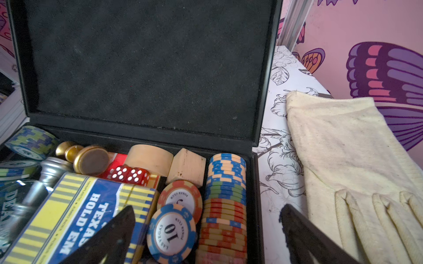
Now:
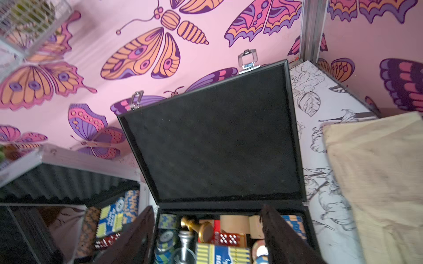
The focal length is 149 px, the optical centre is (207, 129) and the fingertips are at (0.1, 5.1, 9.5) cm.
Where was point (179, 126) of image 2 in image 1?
out of view
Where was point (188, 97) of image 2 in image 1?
out of view
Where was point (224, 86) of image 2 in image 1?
out of view
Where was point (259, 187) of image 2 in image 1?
[201, 121]
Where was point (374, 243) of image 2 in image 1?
[323, 209]
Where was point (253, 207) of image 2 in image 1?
[185, 142]
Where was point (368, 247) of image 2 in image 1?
[317, 213]
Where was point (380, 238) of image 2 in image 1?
[330, 204]
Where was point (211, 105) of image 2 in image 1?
out of view
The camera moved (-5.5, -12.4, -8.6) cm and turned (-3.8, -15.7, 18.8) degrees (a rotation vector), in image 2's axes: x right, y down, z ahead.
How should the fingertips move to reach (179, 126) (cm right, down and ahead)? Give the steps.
In image 1: out of view, so can't triangulate
Depth by eye ~ 26.8 cm
Right of the camera = (x - centre x) * depth / focal length = (179 - 207) * 26.8 / 149 = -5.0 cm
Down from the camera = (y - centre y) * depth / focal length = (126 - 129) * 26.8 / 149 = -0.5 cm
From the fingertips = (right, down, depth) - fingertips = (-5.0, -0.5, 26.8) - (0.1, 5.1, 9.5) = (-5.1, -5.6, 17.3) cm
Between the fingers? no
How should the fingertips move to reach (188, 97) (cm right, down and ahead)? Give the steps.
In image 1: out of view, so can't triangulate
Depth by eye ~ 24.3 cm
Right of the camera ~ -3.2 cm
Down from the camera ~ -4.9 cm
From the fingertips = (right, down, depth) - fingertips = (-3.2, -4.9, 24.3) - (0.1, 5.1, 9.5) = (-3.3, -10.0, 14.8) cm
Between the fingers? no
